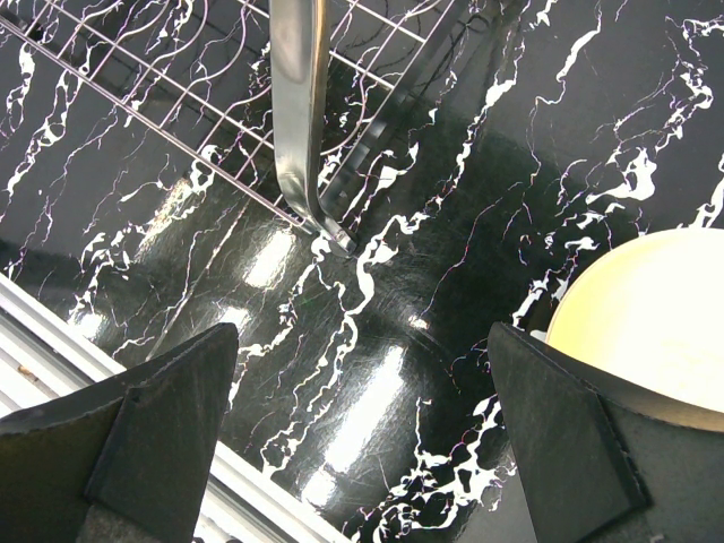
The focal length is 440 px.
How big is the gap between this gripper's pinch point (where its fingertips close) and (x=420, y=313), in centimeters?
20.0

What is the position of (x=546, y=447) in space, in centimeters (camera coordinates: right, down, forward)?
(4.2, 4.0, 10.2)

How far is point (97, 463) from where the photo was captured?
73 millimetres

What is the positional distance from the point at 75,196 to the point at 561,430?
0.445m

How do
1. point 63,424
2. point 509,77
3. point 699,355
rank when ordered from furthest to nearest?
point 509,77
point 699,355
point 63,424

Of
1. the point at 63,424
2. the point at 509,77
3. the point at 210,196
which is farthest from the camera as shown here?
the point at 210,196

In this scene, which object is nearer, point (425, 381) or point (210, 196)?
point (425, 381)

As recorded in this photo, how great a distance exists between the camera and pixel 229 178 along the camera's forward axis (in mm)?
308

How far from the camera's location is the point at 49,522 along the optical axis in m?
0.064

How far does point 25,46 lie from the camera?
42.1 centimetres

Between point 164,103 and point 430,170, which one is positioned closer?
point 430,170

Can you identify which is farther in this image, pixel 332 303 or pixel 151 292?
pixel 151 292

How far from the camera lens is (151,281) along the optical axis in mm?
380

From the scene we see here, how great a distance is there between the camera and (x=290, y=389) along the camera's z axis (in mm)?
354

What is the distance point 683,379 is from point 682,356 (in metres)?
0.015

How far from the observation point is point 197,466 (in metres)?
0.115

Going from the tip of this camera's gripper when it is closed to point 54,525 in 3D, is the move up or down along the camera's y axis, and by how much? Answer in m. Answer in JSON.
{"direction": "down", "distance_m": 0.018}

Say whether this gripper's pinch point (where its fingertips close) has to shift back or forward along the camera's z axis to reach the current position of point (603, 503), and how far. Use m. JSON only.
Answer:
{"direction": "back", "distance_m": 0.071}

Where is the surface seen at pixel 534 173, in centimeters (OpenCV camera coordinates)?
(13.0, -7.9, 34.1)

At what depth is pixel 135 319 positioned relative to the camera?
0.380 metres

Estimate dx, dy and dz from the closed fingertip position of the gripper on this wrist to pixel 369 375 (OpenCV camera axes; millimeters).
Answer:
(4, 58, 197)

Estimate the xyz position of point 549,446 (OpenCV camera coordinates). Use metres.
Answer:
(0.042, 0.039, 0.100)

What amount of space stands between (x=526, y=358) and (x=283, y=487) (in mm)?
297

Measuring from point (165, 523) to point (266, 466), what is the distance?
0.276 metres

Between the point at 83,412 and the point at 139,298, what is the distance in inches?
13.32

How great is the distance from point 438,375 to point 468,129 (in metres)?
0.194

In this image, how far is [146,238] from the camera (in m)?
0.385
